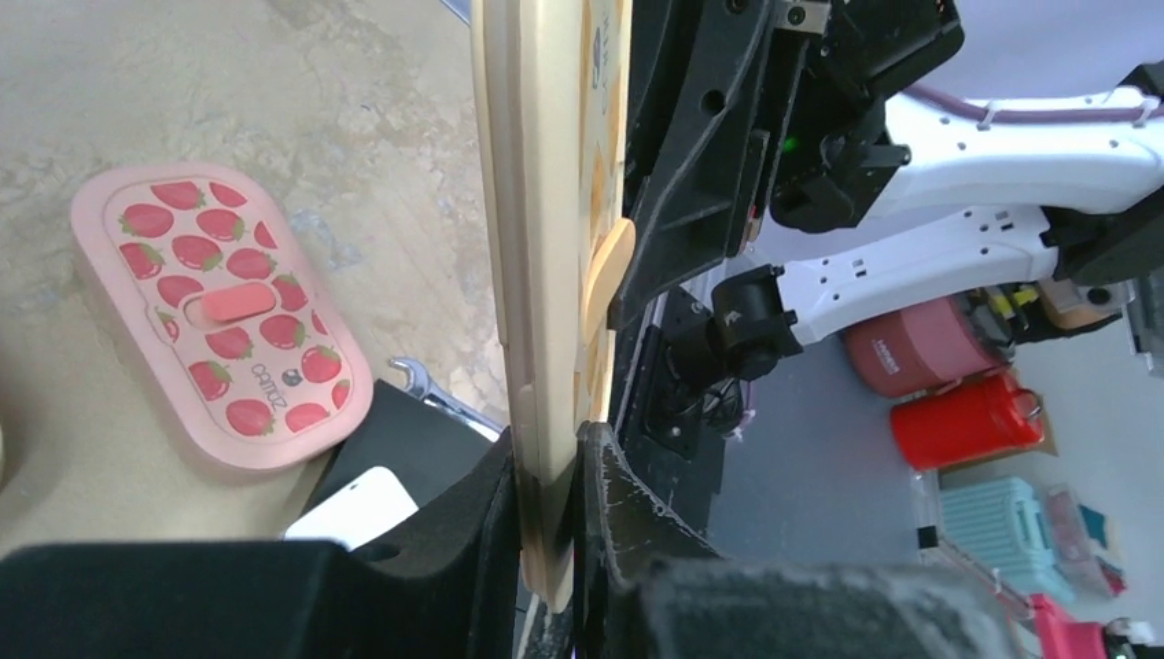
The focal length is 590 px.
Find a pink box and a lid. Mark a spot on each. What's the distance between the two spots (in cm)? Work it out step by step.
Pink box: at (227, 323), depth ≈ 32.2 cm
Lid: at (549, 206), depth ≈ 8.2 cm
Offset across the image ≈ 19.5 cm
Depth offset = 32.2 - 8.2 = 24.0 cm
Distance = √(offset across the image² + depth offset²) = √(19.5² + 24.0²) = 30.9 cm
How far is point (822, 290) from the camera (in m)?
0.491
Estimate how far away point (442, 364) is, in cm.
45.9
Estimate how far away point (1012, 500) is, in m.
2.127
